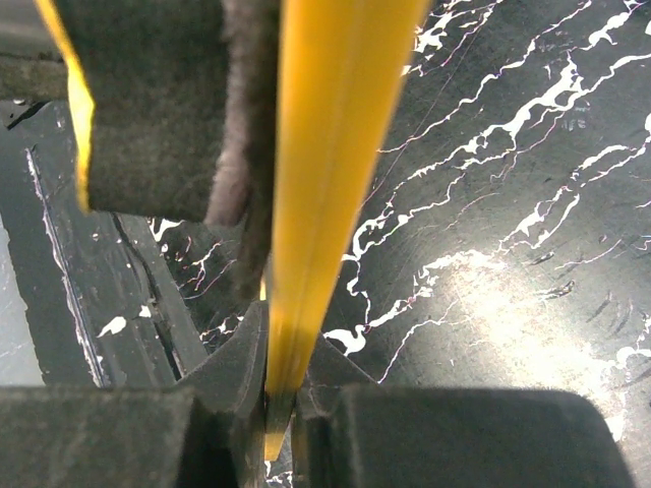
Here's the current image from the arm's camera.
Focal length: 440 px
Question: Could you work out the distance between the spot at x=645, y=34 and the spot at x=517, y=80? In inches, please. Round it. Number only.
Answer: 3

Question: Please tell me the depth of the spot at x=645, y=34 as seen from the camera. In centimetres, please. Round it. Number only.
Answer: 31

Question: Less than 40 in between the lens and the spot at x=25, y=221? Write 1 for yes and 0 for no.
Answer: 1

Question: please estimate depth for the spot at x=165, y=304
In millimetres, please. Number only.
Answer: 353

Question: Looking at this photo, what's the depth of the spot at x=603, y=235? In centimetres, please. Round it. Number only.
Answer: 28

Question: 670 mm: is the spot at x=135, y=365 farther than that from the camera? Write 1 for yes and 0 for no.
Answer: 0

